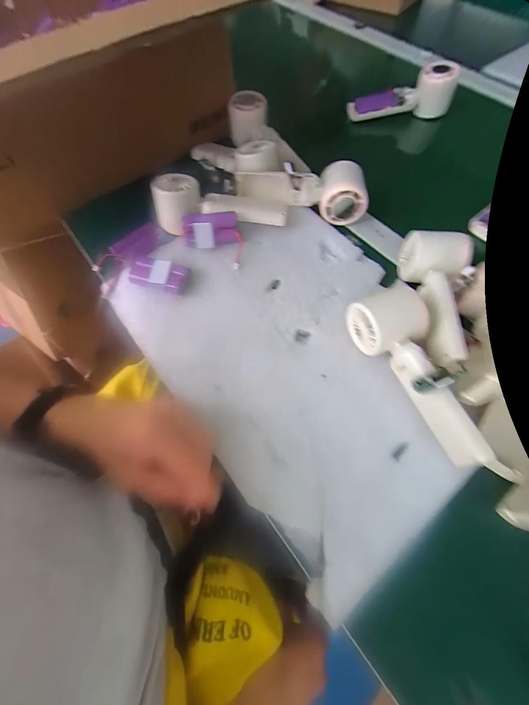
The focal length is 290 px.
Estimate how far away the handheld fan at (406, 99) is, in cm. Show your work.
Edges: (351, 122), (460, 68)
Physical size ≈ 21.3 cm
Size in pixels = √((460 - 351)² + (122 - 68)²) = 122 px
Depth = focal length · physical size / size in pixels = 290 · 21.3 / 122 = 50.6 cm
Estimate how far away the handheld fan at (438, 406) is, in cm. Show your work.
Edges: (435, 271), (513, 482)
Physical size ≈ 20.3 cm
Size in pixels = √((513 - 435)² + (482 - 271)²) = 225 px
Depth = focal length · physical size / size in pixels = 290 · 20.3 / 225 = 26.2 cm
